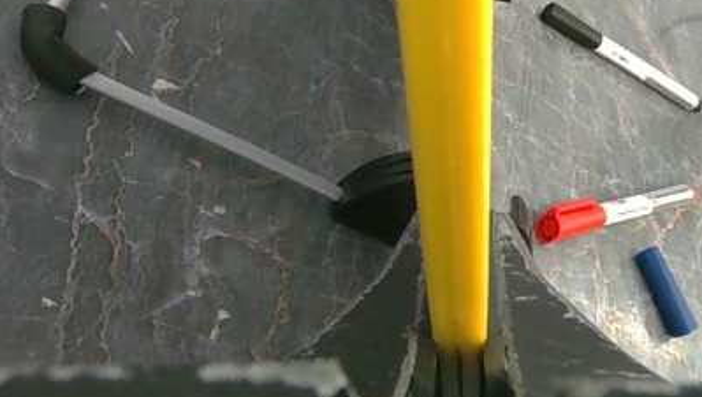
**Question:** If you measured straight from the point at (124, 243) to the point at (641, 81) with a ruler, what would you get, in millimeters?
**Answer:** roughly 340 mm

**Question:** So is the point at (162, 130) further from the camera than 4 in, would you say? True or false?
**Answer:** true

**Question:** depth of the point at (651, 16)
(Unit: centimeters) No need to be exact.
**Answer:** The camera is 51 cm from the point at (651, 16).

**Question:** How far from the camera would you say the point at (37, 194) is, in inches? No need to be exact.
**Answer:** About 8 in.

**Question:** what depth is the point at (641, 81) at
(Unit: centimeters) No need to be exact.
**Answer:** 44 cm, roughly.

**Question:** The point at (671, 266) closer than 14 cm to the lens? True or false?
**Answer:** false

